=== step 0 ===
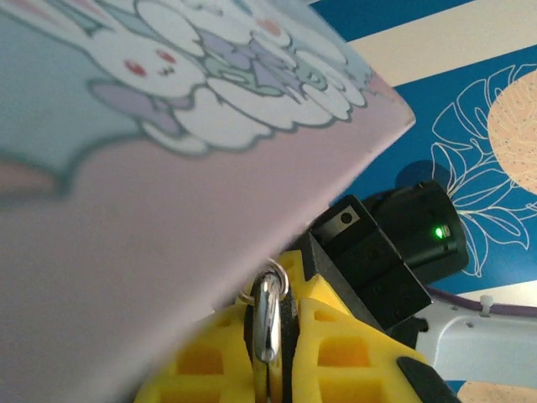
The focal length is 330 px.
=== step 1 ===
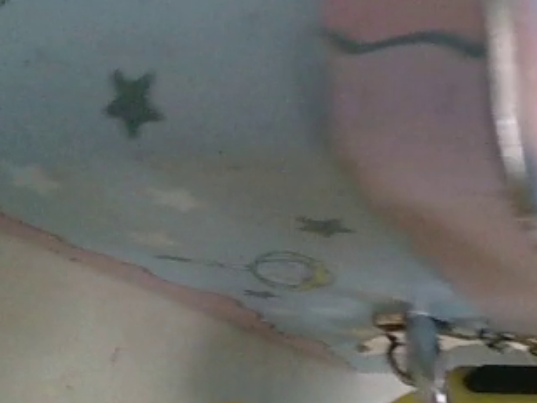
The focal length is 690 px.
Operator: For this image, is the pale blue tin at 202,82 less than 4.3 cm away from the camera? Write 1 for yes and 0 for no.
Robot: 0
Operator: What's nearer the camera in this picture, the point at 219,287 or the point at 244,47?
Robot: point at 244,47
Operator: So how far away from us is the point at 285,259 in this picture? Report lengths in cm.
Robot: 9.5
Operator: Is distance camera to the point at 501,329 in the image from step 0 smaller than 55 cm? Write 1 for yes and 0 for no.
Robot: 1
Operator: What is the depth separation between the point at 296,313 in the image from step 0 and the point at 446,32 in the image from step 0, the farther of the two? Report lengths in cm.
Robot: 54.2
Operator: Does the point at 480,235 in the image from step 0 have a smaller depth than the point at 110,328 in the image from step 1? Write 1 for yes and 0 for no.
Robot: 0
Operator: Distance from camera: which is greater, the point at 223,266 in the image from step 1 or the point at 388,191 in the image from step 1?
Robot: point at 223,266 in the image from step 1
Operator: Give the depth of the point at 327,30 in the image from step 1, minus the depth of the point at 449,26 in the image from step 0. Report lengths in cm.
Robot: -56.4
